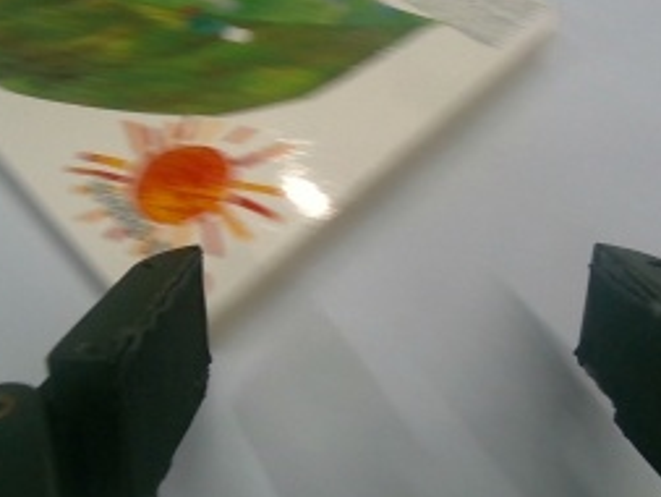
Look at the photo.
Question: Is the camera closer to the point at <474, 367> than to the point at <644, 443>?
Answer: nope

Question: Is the camera closer to the point at <638, 430> than to the point at <468, 336>?
Answer: yep

Question: Is the camera closer to the point at <50, 275> than to the point at <327, 427>?
Answer: nope

Question: Please report the distance between the lens and the point at <95, 92>.
Answer: ~141 millimeters

Question: Work out how far the point at <50, 275> is from the point at <468, 336>.
Answer: ~92 millimeters

Question: I need the actual distance from the point at <95, 92> to the point at <327, 427>, not the on-screen one.
Answer: ~98 millimeters

Question: Give me the direct distance from the point at <638, 430> to the point at <644, 443>.
Answer: ~2 millimeters

